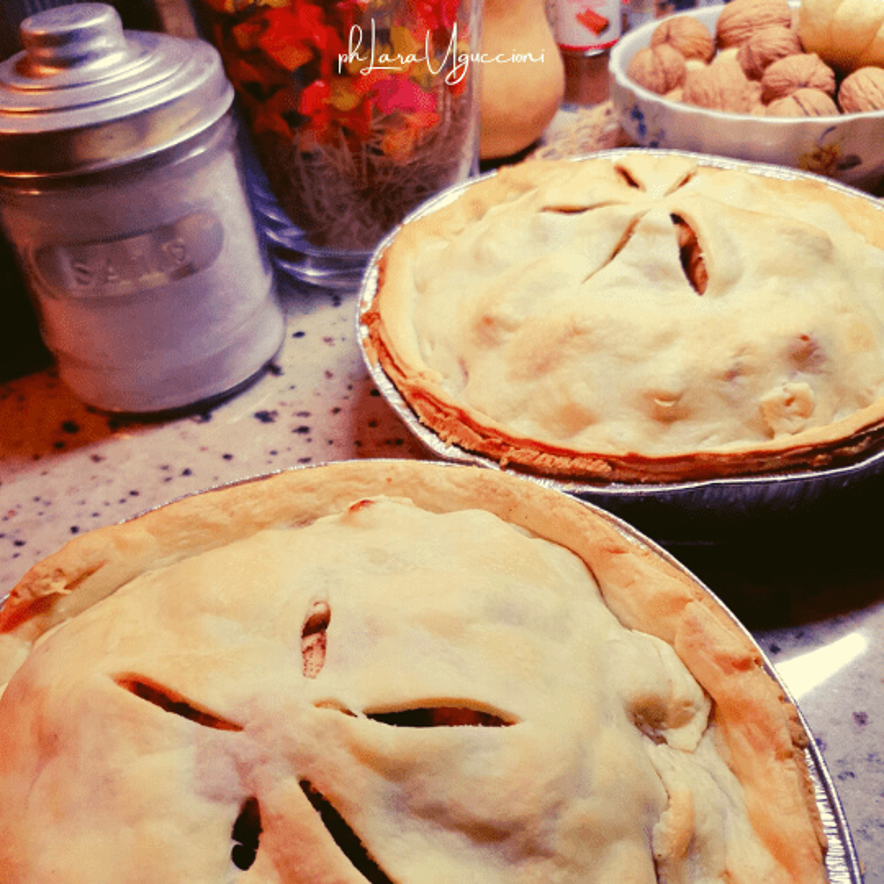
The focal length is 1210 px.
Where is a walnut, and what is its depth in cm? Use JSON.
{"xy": [721, 89], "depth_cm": 62.2}
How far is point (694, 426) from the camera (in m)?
0.480
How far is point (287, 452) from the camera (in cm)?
55.2
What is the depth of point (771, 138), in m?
0.590
